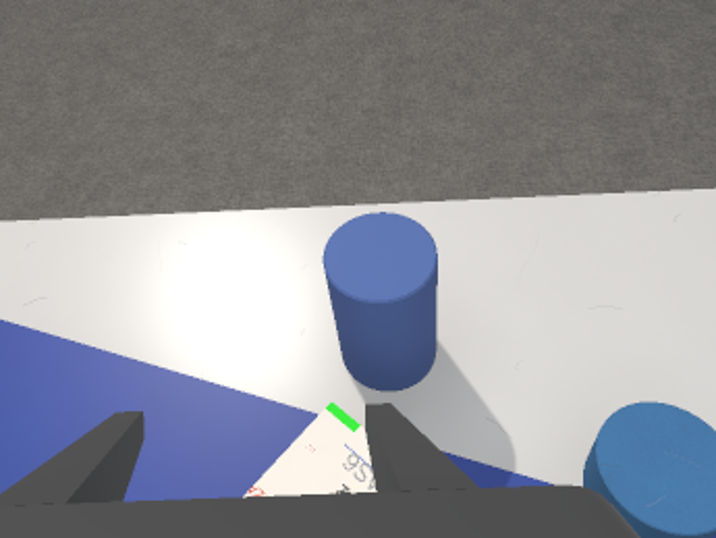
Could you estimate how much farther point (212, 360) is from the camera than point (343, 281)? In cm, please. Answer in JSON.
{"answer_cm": 6.3}

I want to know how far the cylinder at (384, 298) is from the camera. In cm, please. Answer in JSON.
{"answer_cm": 22.2}

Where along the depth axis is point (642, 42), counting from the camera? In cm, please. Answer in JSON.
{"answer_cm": 151.0}

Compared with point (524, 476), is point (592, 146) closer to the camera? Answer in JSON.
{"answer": false}

